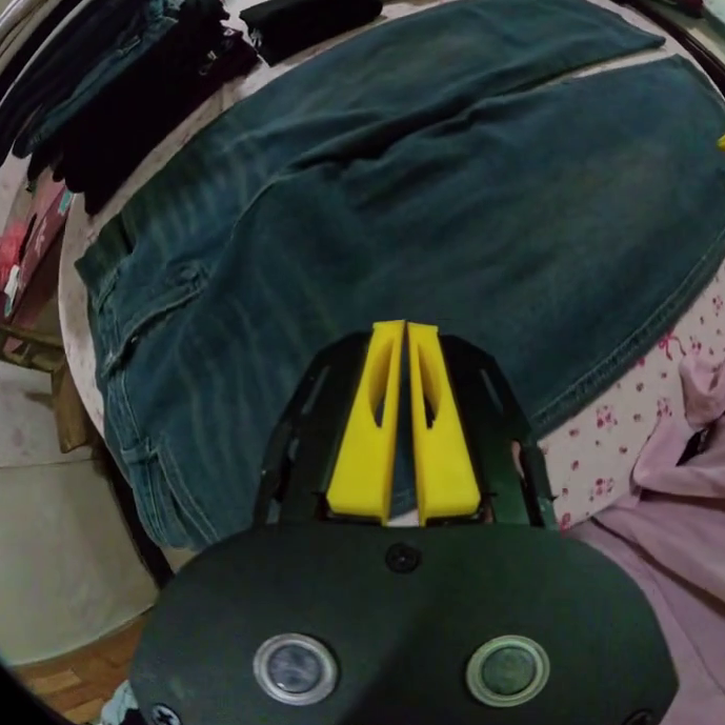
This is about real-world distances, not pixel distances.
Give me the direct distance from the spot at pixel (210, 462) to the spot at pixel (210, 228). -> 21 cm.
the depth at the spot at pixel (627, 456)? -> 16 cm.
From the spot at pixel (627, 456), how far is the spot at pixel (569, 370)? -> 9 cm.
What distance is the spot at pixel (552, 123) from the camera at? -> 17 cm.
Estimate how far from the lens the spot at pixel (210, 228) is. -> 25 cm.
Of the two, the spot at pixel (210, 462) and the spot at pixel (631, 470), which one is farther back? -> The spot at pixel (210, 462).
